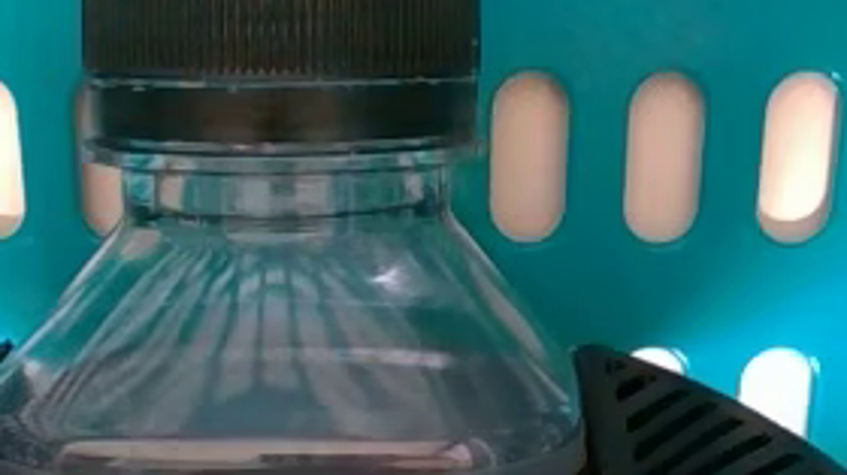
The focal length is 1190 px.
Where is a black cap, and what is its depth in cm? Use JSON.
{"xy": [307, 49], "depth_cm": 10.3}
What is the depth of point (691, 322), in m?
0.167
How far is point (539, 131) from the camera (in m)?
0.159
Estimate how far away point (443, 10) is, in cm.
10.8
